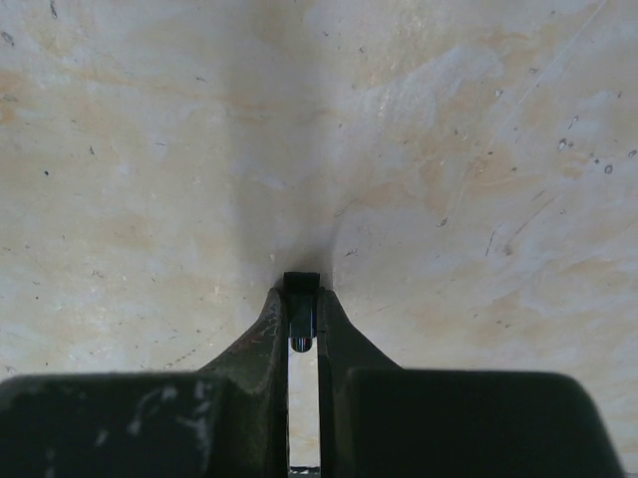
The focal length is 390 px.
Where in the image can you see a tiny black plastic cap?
(301, 321)

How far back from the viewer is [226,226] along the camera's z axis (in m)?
0.129

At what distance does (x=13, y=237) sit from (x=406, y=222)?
130mm

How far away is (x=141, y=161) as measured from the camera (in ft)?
0.373

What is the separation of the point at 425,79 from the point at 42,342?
17.3 cm

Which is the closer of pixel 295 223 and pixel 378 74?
pixel 378 74

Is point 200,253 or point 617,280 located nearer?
point 200,253

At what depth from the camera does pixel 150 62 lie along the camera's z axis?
0.098m

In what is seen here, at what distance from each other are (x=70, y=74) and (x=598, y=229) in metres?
0.174

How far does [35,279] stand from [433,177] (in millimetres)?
142

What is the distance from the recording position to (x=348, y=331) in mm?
98

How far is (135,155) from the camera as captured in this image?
0.113 m

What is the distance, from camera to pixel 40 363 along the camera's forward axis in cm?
16.5

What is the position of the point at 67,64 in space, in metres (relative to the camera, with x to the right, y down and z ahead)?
(-0.063, -0.045, 0.097)

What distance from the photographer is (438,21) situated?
3.80 inches

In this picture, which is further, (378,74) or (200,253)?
(200,253)

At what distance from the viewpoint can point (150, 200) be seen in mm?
122

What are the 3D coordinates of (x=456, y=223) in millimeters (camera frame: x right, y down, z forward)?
(47, -6, 134)
